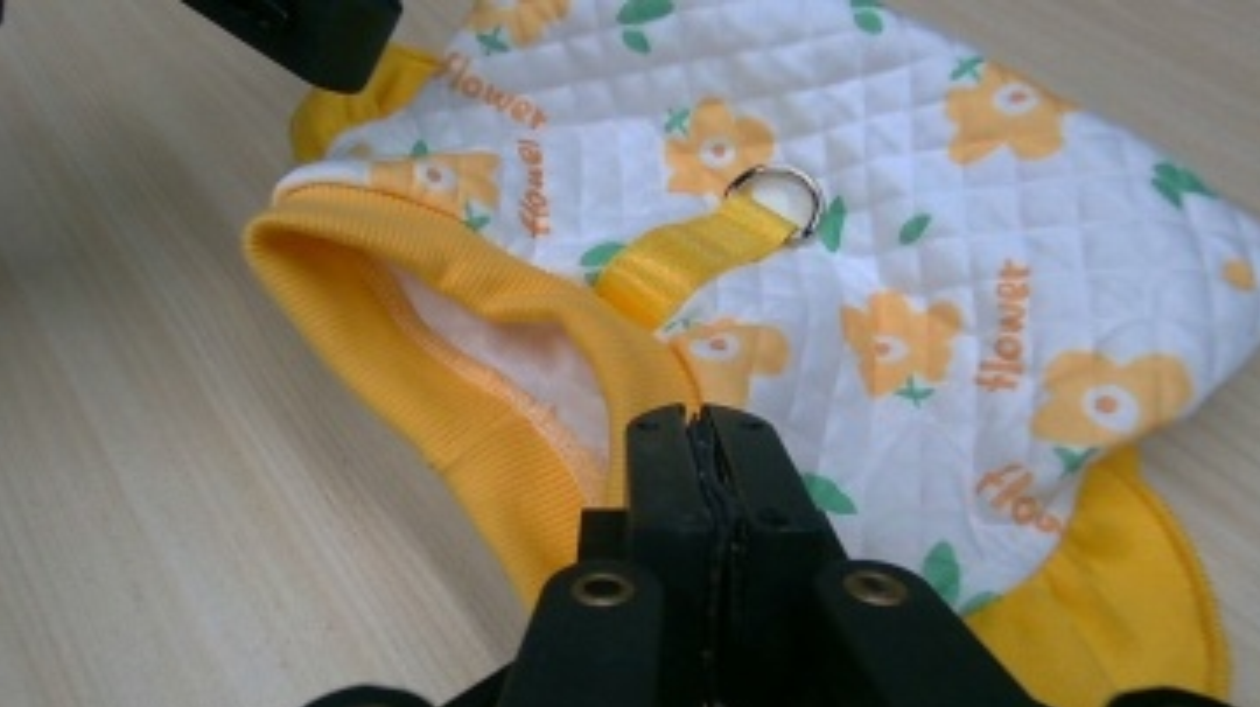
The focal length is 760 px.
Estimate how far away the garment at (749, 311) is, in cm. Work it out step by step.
Physical size ≈ 18.0 cm
Opposite edges: (274, 208), (1194, 409)
Size in the image = √((1194 - 274)² + (409 - 208)²) = 942 px
Depth = focal length · physical size / size in the image = 760 · 18.0 / 942 = 14.5 cm
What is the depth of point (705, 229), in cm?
18.0
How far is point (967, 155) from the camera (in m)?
0.167
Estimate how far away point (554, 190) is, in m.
0.191
